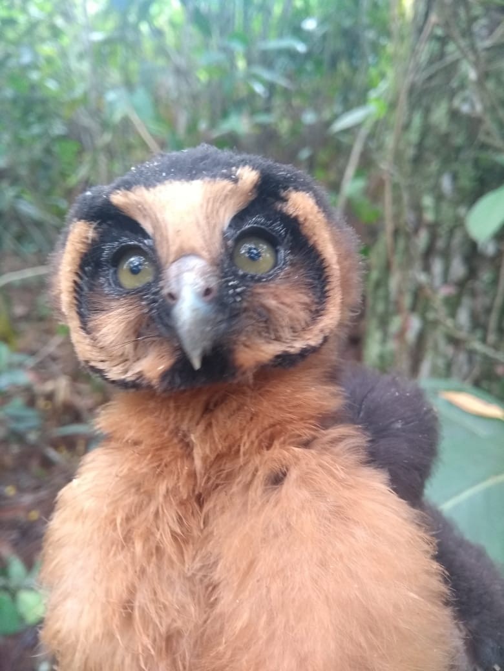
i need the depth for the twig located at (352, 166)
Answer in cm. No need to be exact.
98 centimetres.
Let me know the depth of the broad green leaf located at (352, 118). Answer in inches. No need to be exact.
35 inches.
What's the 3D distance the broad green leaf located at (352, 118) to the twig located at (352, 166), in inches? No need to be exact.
4 inches.
